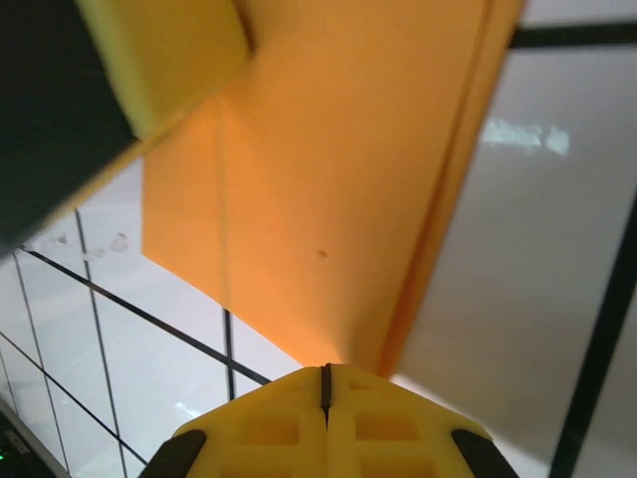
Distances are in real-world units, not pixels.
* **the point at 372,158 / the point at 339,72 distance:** 20 mm
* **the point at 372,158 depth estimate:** 87 mm
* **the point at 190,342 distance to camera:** 153 mm
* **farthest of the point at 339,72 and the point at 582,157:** The point at 339,72
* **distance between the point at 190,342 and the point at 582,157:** 139 mm
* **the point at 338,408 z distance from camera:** 70 mm
